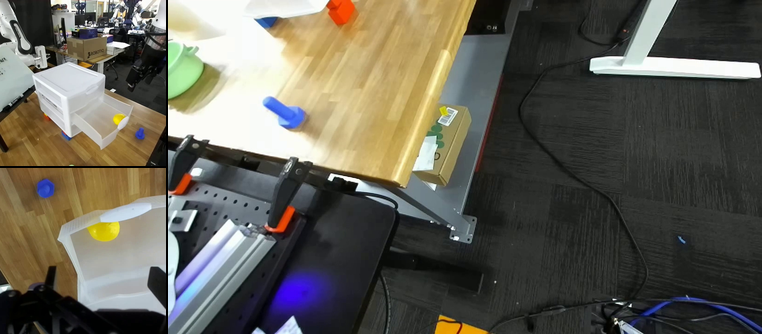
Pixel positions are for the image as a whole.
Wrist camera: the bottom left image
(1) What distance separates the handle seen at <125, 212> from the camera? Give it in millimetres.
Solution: 286 millimetres
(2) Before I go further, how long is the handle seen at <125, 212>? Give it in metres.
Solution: 0.086 metres
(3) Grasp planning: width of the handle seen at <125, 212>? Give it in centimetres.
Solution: 2.4 centimetres
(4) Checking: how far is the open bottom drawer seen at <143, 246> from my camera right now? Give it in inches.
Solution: 15.6 inches
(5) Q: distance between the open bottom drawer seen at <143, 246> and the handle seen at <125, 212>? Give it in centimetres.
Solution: 14.6 centimetres
